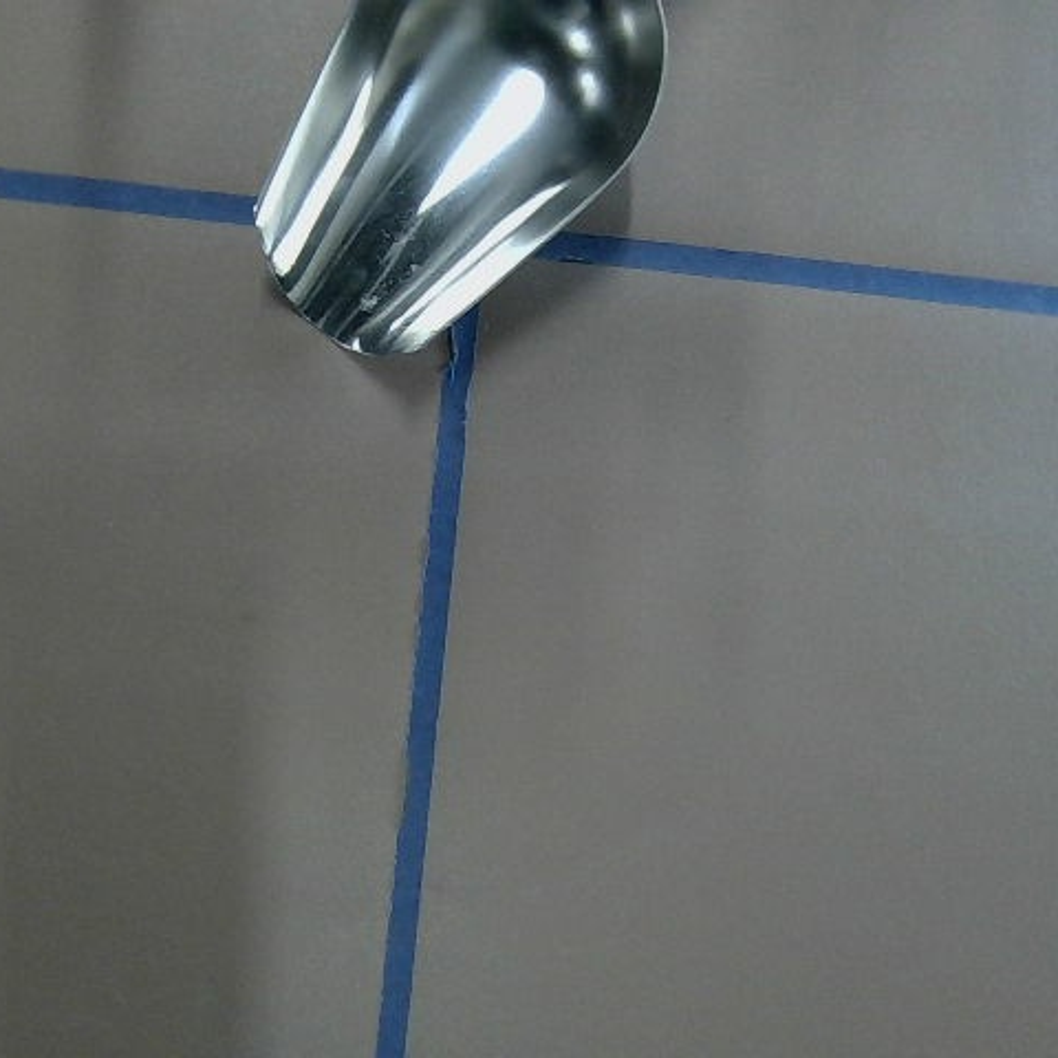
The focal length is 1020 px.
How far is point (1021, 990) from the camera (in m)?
0.368
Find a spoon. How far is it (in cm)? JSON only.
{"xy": [461, 122], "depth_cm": 33.1}
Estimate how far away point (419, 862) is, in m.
0.355
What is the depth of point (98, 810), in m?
0.349
